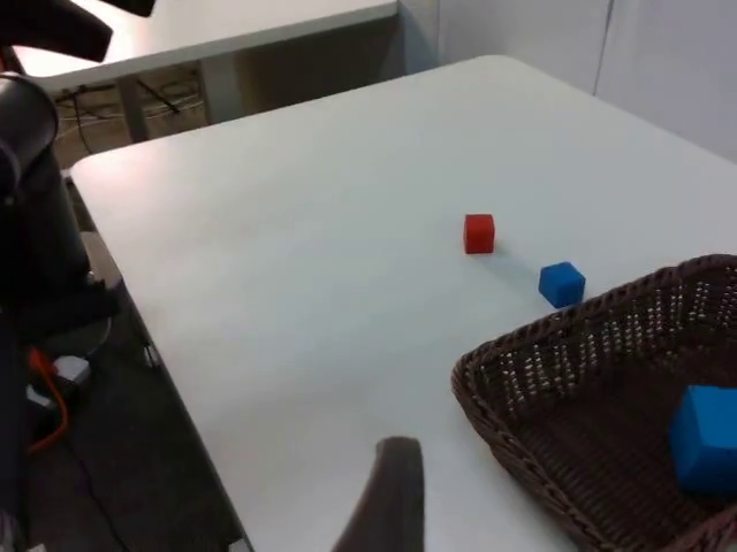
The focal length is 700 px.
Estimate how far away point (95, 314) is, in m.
0.57
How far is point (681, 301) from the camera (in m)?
0.57
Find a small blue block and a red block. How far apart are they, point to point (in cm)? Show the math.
Small blue block: at (561, 286), depth ≈ 63.2 cm
Red block: at (479, 230), depth ≈ 70.5 cm
Gap in the image plane ≈ 8.4 cm
Depth gap = 70.5 − 63.2 = 7.3 cm
Distance = √(gap in the image plane² + depth gap²) = √(8.4² + 7.3²) = 11.1 cm
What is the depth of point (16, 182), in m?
0.49
